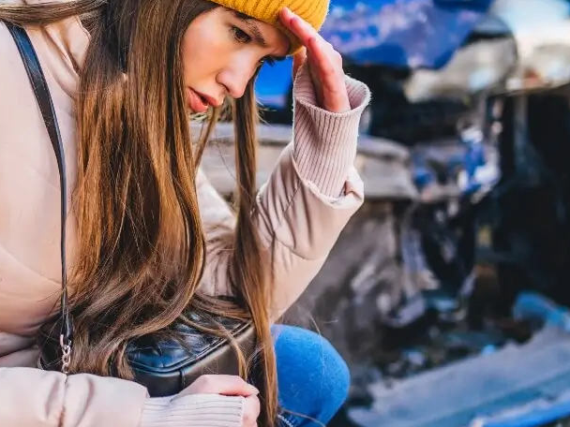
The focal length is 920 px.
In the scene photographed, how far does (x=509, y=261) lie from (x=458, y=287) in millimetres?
309

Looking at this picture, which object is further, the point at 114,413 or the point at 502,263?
the point at 502,263

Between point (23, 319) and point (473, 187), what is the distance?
2.43 m

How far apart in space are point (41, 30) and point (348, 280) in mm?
1904

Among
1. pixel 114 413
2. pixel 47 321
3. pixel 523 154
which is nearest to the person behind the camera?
pixel 114 413

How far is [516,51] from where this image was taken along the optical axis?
139 inches

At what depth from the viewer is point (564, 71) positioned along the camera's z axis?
3602 millimetres

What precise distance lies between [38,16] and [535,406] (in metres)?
2.20

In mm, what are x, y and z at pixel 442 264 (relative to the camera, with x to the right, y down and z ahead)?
(650, 212, 3910)

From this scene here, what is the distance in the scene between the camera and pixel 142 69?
5.25 feet

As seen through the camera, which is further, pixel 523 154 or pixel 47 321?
pixel 523 154

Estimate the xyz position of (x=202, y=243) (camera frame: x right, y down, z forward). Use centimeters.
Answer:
(-16, 6, 177)

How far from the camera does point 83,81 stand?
5.11 feet

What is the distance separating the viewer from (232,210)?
220cm

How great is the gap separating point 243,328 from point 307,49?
56 cm

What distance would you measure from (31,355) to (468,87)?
93.1 inches

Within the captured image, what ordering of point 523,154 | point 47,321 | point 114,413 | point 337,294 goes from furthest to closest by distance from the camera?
1. point 523,154
2. point 337,294
3. point 47,321
4. point 114,413

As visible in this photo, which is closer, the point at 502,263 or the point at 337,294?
the point at 337,294

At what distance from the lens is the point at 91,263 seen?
5.29ft

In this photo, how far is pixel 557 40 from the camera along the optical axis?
3.56m

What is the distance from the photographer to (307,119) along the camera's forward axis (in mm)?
1926

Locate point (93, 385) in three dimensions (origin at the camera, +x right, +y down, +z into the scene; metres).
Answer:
(-0.29, 0.26, 1.39)

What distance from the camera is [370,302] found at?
3392 millimetres
